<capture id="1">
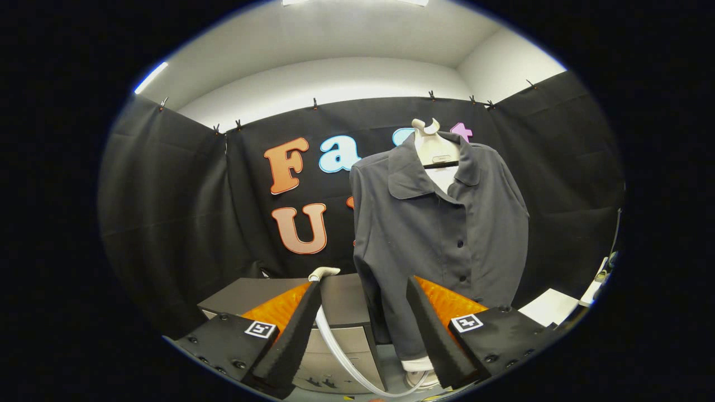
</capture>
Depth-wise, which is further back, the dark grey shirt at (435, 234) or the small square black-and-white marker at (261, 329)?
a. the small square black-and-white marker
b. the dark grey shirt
b.

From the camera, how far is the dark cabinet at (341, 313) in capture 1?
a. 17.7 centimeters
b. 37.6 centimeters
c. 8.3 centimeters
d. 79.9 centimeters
b.

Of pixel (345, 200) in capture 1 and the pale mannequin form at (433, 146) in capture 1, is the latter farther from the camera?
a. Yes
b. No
b.

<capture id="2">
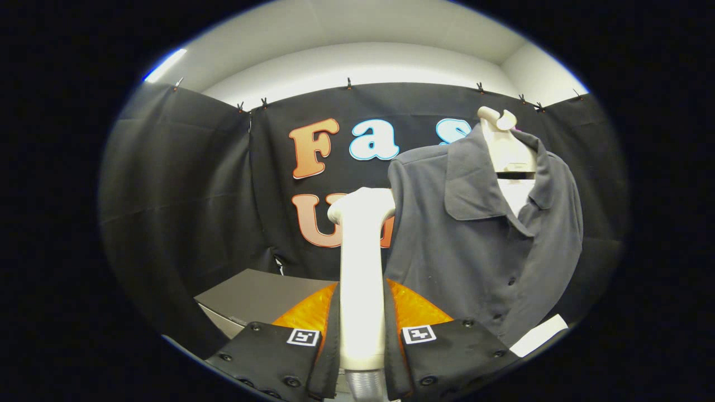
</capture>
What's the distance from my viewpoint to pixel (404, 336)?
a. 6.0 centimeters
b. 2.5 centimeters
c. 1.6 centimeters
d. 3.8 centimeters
a.

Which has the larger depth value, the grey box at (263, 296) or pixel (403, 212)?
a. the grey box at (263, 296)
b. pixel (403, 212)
a.

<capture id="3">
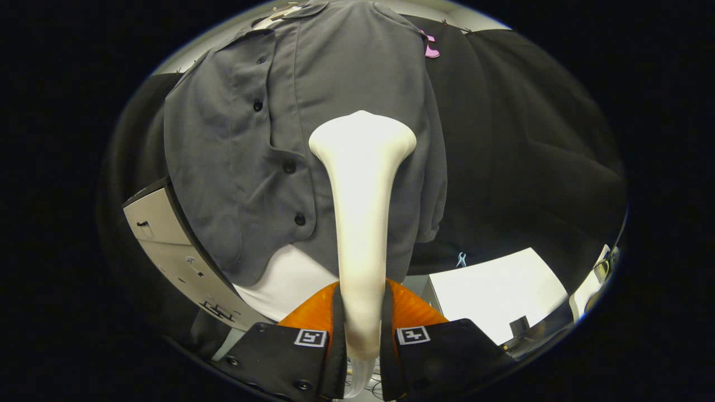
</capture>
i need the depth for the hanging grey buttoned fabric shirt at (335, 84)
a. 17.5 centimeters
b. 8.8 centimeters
a.

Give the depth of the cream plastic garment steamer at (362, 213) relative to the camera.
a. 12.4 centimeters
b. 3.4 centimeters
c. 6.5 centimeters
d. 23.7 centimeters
a.

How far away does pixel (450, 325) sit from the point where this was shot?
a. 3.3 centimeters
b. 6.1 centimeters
b.

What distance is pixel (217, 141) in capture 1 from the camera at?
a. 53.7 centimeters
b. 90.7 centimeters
b.

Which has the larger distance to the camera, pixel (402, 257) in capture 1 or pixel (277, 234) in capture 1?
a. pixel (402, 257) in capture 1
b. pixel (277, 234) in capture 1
b.

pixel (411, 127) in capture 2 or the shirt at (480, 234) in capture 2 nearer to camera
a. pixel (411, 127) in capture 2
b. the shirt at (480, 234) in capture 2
b.

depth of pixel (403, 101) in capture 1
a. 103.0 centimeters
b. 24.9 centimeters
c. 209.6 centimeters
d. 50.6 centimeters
a.

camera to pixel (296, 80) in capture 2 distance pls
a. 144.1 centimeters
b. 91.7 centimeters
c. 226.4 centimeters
b.

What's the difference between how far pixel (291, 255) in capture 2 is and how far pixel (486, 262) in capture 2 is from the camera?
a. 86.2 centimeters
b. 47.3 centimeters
a.

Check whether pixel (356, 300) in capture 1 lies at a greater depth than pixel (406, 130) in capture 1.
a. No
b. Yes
a.

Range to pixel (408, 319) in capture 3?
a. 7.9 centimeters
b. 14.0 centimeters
a.

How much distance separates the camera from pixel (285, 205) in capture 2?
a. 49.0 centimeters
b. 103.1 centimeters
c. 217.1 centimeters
b.

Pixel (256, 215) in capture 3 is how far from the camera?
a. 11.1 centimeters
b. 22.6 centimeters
b.

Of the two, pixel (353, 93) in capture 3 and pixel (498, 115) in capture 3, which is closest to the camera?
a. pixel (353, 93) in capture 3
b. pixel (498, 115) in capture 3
a.

